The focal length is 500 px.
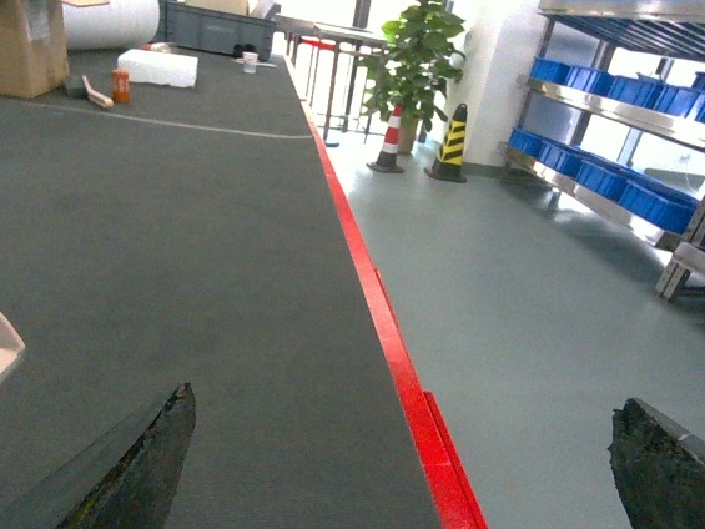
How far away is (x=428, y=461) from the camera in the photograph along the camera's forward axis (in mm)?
419

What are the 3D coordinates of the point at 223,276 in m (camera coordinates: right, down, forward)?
(-0.167, 0.016, 0.649)

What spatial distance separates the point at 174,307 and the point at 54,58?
115.5 centimetres

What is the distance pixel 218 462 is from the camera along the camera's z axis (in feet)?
1.259

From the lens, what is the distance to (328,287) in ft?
2.198

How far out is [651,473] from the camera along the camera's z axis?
8.4 centimetres

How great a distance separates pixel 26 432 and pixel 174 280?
0.873 feet

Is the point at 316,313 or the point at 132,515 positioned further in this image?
the point at 316,313

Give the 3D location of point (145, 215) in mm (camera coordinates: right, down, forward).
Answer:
(-321, -76, 770)

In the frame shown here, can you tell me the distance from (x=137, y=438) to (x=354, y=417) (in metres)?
0.396

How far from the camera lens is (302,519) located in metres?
0.351

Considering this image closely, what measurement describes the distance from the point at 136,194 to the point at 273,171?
303 mm

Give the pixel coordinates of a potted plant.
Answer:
[417, 50]

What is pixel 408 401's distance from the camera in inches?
19.21

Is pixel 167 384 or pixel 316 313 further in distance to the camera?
pixel 316 313

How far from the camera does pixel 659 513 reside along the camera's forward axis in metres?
0.083

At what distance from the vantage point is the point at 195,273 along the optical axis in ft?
2.100

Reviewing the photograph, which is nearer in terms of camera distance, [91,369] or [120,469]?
[120,469]
